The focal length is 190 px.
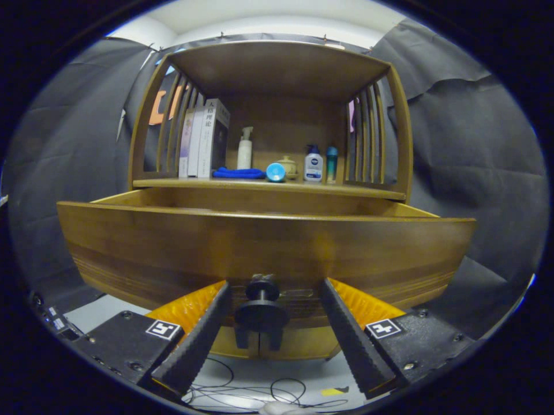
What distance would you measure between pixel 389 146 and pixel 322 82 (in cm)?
71.2

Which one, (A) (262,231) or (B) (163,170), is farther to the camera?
(B) (163,170)

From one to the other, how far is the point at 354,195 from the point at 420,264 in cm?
17.4

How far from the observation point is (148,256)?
13.4 centimetres

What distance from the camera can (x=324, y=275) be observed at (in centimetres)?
14.5

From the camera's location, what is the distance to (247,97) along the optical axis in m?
0.577

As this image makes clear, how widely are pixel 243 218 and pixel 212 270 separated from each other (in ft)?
0.192

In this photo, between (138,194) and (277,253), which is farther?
(138,194)

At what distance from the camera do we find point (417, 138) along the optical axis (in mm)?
680

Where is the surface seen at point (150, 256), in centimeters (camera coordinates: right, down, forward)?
(-11.4, 5.0, 13.4)

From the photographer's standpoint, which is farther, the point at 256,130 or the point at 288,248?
the point at 256,130

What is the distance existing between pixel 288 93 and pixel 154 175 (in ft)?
1.805

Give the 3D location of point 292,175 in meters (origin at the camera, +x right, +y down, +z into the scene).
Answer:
(0.048, -0.116, 0.579)

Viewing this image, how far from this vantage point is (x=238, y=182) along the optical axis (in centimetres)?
30.0

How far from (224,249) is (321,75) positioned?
586 millimetres

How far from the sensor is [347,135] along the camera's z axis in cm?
59.2

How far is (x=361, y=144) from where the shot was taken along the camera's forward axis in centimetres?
49.1

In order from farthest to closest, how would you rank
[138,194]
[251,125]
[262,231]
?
[251,125]
[138,194]
[262,231]

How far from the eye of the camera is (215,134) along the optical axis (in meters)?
0.475

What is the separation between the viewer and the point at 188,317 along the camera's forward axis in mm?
82

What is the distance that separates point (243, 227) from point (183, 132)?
0.488 meters

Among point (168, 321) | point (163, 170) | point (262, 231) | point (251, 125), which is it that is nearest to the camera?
point (168, 321)

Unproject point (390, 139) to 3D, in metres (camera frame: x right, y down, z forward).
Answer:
(0.693, -0.478, 0.901)
